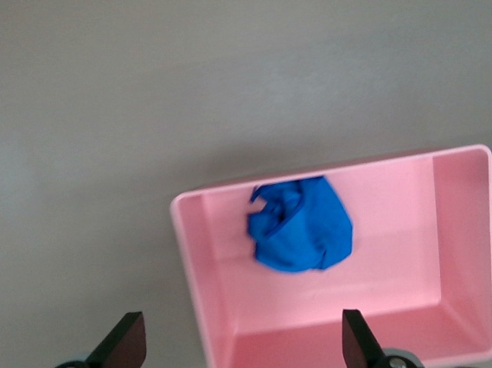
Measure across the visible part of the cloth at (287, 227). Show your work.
Actual span ≈ 12.8 cm
Edge pixels: (249, 233), (348, 219)
Span in pixels = √((348 - 249)² + (233 - 219)²) = 100 px
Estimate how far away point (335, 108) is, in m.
0.417
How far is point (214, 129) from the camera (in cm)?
42.1
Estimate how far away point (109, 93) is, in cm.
41.1
